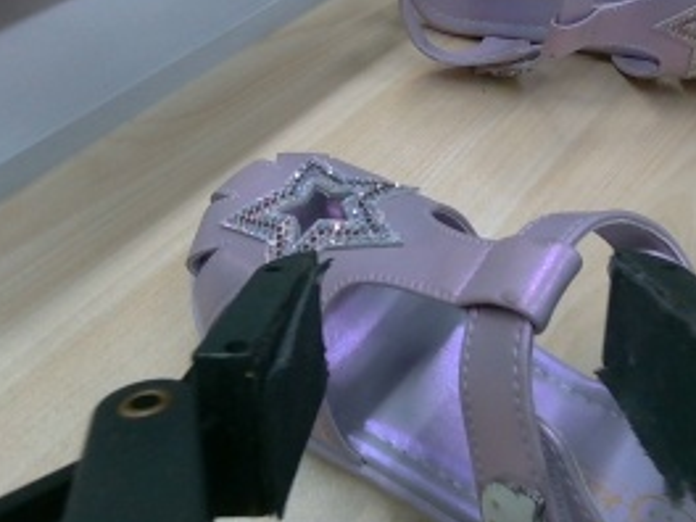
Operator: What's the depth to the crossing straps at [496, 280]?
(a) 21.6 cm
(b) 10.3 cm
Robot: (b) 10.3 cm
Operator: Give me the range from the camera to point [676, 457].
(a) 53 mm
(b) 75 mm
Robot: (b) 75 mm
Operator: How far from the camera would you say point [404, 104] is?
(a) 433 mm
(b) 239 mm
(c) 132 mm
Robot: (b) 239 mm
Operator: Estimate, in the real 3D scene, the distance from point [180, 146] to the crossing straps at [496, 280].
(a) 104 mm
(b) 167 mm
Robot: (b) 167 mm
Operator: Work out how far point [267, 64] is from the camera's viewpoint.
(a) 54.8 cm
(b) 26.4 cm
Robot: (b) 26.4 cm
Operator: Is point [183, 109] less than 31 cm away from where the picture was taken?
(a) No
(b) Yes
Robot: (b) Yes
